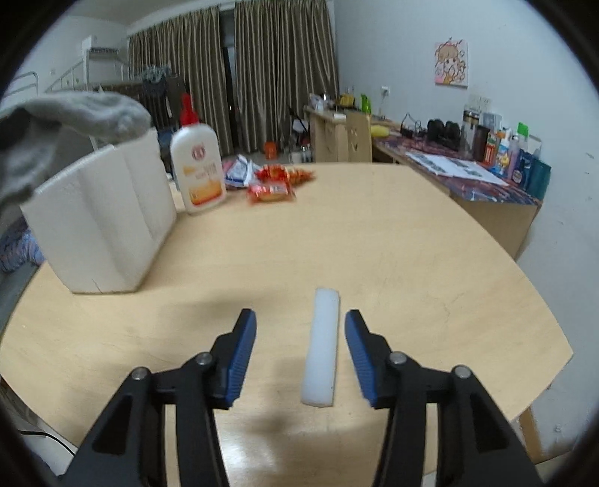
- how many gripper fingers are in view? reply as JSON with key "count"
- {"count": 2}
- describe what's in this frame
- A two-finger gripper is over a light wooden table with a white strip between its fingers, a white block, a red-capped bottle and some snack packets further back, in a room with curtains and a cluttered desk.
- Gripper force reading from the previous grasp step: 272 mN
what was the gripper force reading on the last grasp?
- The gripper force reading was 272 mN.
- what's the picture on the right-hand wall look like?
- It shows a cartoon-style character in pinkish and orange tones on a light background.
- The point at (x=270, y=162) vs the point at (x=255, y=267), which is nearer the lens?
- the point at (x=255, y=267)
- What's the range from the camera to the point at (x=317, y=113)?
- approximately 1.921 meters
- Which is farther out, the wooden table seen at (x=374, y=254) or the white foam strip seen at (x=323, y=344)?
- the wooden table
